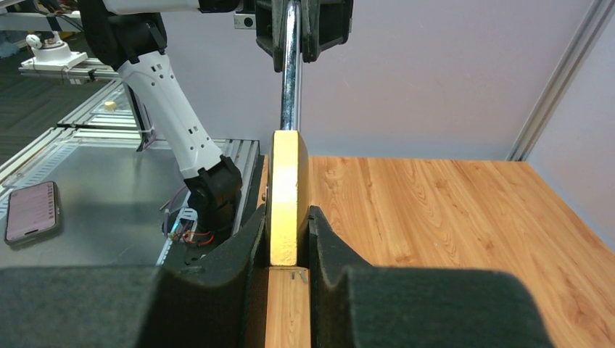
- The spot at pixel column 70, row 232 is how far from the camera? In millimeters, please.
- Its depth is about 583 millimeters.
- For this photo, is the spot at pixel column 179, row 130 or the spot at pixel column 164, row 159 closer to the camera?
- The spot at pixel column 179, row 130 is closest.
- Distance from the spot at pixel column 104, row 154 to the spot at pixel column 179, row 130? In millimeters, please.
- Around 437 millimeters.
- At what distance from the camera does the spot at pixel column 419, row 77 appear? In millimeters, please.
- 741 millimeters or so.
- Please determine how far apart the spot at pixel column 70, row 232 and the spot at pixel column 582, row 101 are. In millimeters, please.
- Roughly 1094 millimeters in a straight line.
